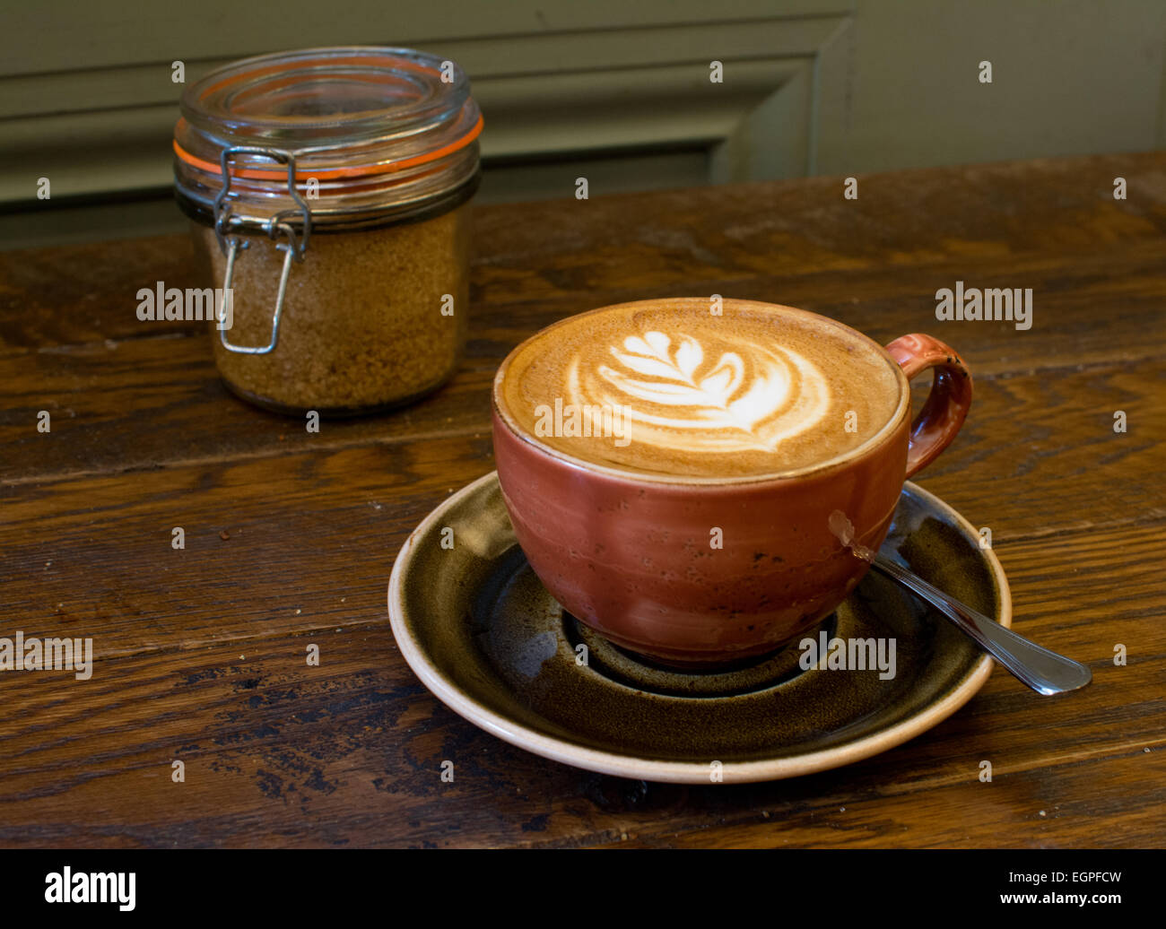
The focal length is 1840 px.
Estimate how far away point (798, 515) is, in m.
0.429
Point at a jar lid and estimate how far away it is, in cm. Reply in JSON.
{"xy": [327, 135], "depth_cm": 57.6}
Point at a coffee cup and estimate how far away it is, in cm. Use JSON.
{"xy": [710, 465], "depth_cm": 43.9}
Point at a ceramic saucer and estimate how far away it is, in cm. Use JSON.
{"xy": [664, 707], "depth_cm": 45.2}
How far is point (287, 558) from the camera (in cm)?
52.6
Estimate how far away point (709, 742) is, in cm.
44.1
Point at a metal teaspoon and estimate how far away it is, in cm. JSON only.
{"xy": [996, 637], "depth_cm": 45.1}
